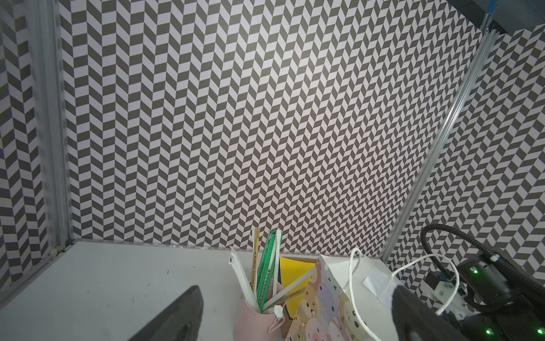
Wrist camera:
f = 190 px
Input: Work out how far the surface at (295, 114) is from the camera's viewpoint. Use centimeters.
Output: 61 centimeters, roughly.
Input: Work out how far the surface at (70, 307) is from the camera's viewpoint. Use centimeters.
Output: 39 centimeters, roughly.
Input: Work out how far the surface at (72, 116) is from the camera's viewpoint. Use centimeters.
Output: 46 centimeters, roughly.
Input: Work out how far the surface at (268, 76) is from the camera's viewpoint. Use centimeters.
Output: 55 centimeters, roughly.
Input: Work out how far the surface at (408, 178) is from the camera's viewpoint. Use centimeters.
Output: 84 centimeters, roughly.
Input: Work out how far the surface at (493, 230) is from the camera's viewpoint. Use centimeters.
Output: 63 centimeters, roughly.
